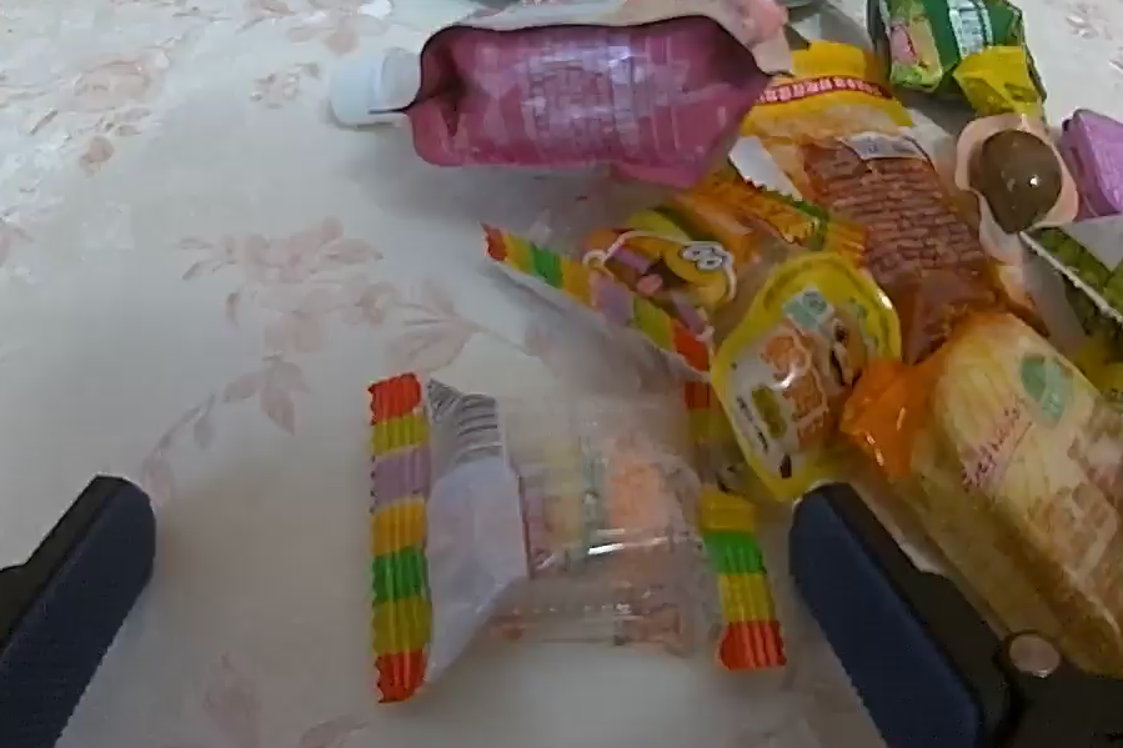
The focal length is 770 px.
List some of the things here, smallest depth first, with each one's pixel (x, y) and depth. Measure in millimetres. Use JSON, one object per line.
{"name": "orange snack packet", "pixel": [932, 262], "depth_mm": 141}
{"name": "brown round candy", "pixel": [1018, 175], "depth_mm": 148}

